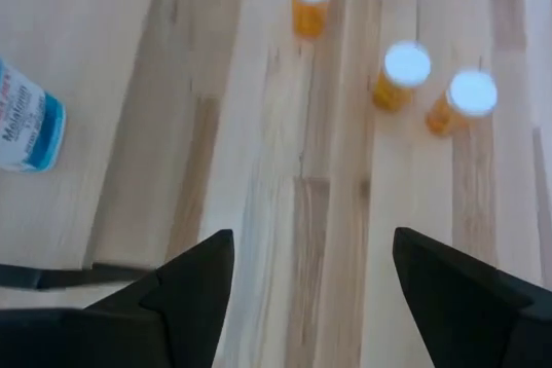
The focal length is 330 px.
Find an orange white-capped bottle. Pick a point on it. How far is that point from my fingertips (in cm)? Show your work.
Where the fingertips would meet: at (313, 245), depth ≈ 11.0 cm
Orange white-capped bottle: at (466, 105), depth ≈ 31.0 cm
Ahead = object depth − fingertip depth = 31.0 − 11.0 = 20.0 cm
Right of the fingertips ≈ 16.2 cm
Down from the fingertips ≈ -9.5 cm
Distance = √(ahead² + right² + down²) = √(20.0² + 16.2² + (-9.5)²) = 27.4 cm
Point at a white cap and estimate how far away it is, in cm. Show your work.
Location: (406, 58)
Edge pixels: (384, 64), (430, 64)
Span in the image = 430 − 384 = 46 px
True span ≈ 4.4 cm
Depth = focal length × true span / span in the image = 330 × 4.4 / 46 = 31.6 cm
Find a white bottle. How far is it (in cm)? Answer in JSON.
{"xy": [6, 114], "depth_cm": 17.1}
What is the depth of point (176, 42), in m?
0.403
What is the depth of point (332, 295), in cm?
33.5
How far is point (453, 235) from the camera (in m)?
0.348
